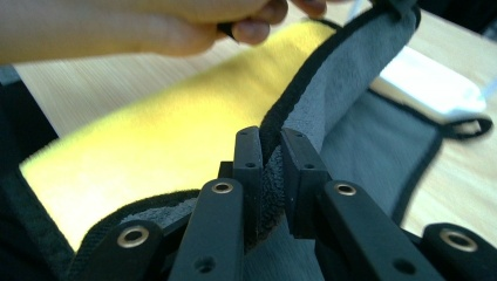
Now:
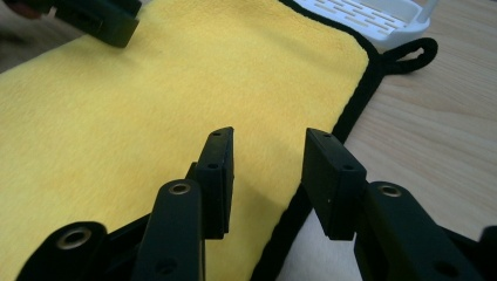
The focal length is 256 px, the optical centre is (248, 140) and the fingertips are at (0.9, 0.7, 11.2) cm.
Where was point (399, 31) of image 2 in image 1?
[459, 108]
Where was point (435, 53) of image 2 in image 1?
[490, 131]
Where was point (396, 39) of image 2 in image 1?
[457, 114]
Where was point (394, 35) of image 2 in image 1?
[455, 111]
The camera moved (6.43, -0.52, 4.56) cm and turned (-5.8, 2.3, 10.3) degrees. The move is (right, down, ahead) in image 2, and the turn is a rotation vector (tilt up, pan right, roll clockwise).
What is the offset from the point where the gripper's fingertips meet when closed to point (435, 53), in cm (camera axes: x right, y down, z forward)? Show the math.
Same point in image 1: (490, 131)
Lens distortion: small
With the camera's turn undone = (490, 131) rotated by (5.8, -2.3, -10.3) degrees = (468, 64)
Disparity in x = 468 - 435 = 33 px
Pixels from centre = 468 - 248 = 220 px
Depth = (focal length * move right - pixels from centre * move ahead) / disparity = (256 * 6.43 - 220 * 4.56) / 33 = (1646.08 - 1003.2) / 33 = 642.88 / 33 = 19.5 cm
Right of the camera ≈ 14.5 cm
Down from the camera ≈ -6.7 cm
Offset = (right, down, depth) - fingertips = (14.5, -6.7, 19.5) - (0.9, 0.7, 11.2) = (13.6, -7.4, 8.3) cm
Between the fingers? no
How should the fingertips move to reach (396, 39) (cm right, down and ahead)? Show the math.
Same point in image 1: (457, 114)
Lens distortion: small
With the camera's turn undone = (457, 114) rotated by (5.8, -2.3, -10.3) degrees = (435, 53)
Disparity in x = 435 - 396 = 39 px
Pixels from centre = 435 - 248 = 187 px
Depth = (focal length * move right - pixels from centre * move ahead) / disparity = (256 * 6.43 - 187 * 4.56) / 39 = (1646.08 - 852.72) / 39 = 793.36 / 39 = 20.3 cm
Right of the camera ≈ 11.9 cm
Down from the camera ≈ -8.2 cm
Offset = (right, down, depth) - fingertips = (11.9, -8.2, 20.3) - (0.9, 0.7, 11.2) = (11.0, -8.9, 9.1) cm
Between the fingers? no
